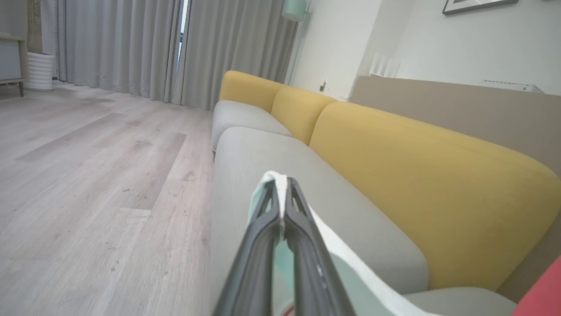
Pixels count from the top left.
point (x=432, y=117) camera range: 103.2 centimeters.
point (x=342, y=195) vs point (x=472, y=62) closest: Point (x=342, y=195).
farther from viewpoint point (x=49, y=152) vs point (x=86, y=40): Point (x=86, y=40).
point (x=250, y=145) camera distance: 102.3 centimeters.
distance from point (x=49, y=152) to point (x=250, y=145): 114.9 centimeters.
